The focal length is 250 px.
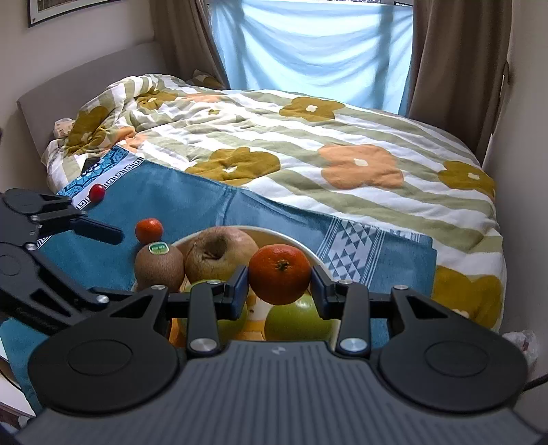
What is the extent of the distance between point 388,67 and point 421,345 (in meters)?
1.538

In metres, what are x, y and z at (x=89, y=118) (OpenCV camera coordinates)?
(-0.894, -0.434, 0.915)

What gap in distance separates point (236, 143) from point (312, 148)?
28.2 centimetres

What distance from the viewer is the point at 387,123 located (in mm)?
972

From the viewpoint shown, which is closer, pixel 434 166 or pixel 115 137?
pixel 434 166

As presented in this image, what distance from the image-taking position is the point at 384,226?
577mm

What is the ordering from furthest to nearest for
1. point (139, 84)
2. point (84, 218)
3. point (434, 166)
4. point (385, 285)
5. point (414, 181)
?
point (139, 84) → point (434, 166) → point (414, 181) → point (385, 285) → point (84, 218)

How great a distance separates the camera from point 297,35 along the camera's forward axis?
1.280m

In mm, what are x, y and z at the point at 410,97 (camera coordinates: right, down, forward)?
(720, -609, 1149)

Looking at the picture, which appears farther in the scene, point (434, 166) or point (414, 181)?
point (434, 166)

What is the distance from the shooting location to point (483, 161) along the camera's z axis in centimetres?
97.9

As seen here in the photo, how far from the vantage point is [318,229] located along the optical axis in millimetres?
323

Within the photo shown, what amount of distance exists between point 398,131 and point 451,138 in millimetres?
323

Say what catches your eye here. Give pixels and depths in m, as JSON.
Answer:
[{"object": "flowered quilt", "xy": [308, 144], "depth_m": 0.868}, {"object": "small mandarin", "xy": [279, 274], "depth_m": 0.124}]

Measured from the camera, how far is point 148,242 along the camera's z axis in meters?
0.294

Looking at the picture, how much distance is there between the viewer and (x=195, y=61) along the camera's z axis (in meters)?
1.601

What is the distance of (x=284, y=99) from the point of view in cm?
120.0

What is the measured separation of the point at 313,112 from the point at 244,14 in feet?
3.121
